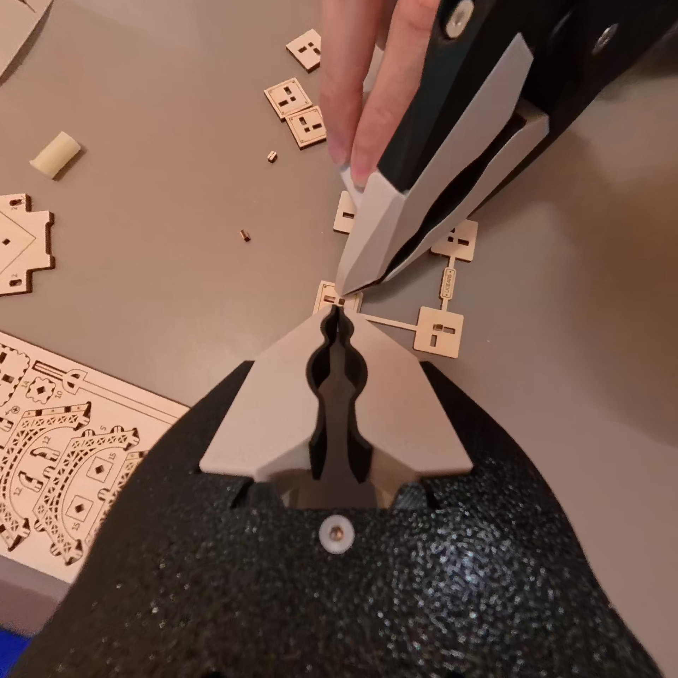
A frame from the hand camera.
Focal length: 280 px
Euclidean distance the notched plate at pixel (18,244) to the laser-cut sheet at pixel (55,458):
11.6 centimeters
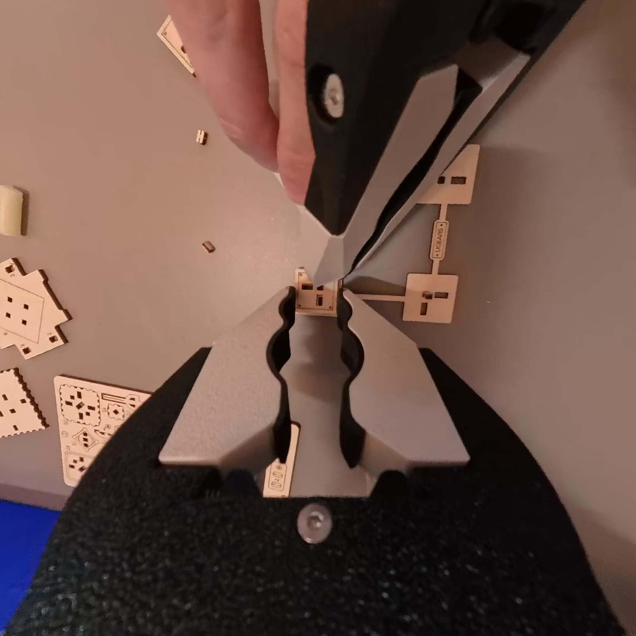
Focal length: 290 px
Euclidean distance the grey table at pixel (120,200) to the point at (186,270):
5.0 centimeters
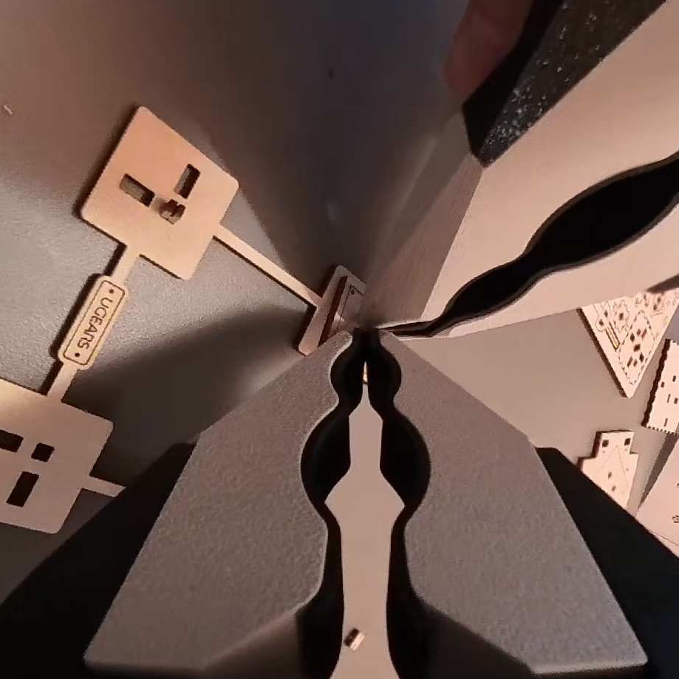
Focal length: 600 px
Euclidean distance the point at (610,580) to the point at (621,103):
7.0 centimeters
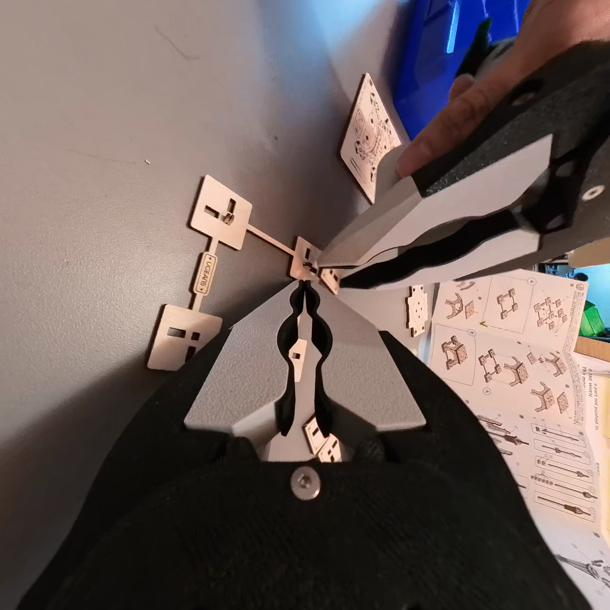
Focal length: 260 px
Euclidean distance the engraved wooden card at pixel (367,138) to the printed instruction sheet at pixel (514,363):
29.5 centimeters
